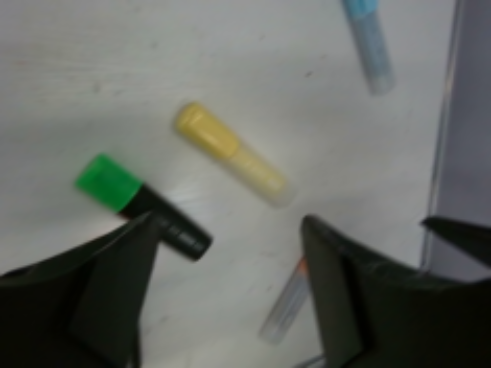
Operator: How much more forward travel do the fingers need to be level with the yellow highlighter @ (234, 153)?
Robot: 78 mm
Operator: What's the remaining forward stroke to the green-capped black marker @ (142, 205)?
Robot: 35 mm
